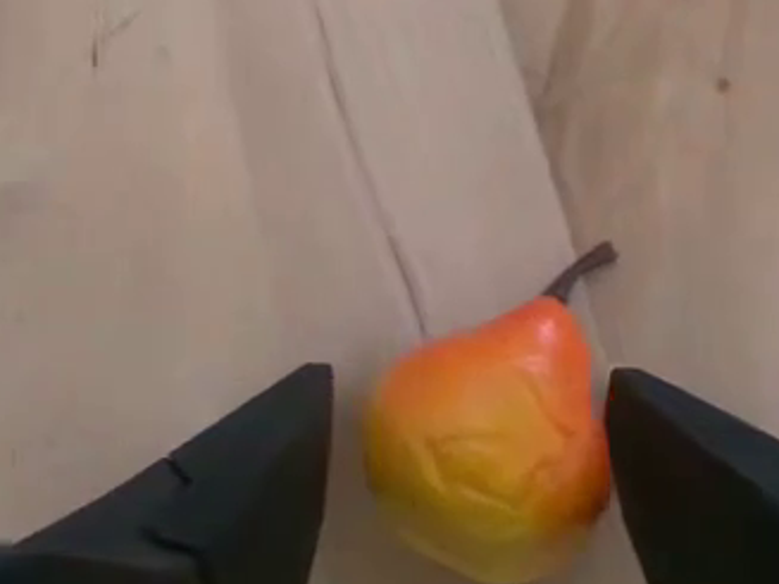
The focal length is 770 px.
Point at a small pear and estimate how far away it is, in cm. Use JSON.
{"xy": [484, 432], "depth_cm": 9.3}
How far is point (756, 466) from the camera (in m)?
0.074
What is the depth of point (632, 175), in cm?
11.9
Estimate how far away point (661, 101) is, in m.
0.122
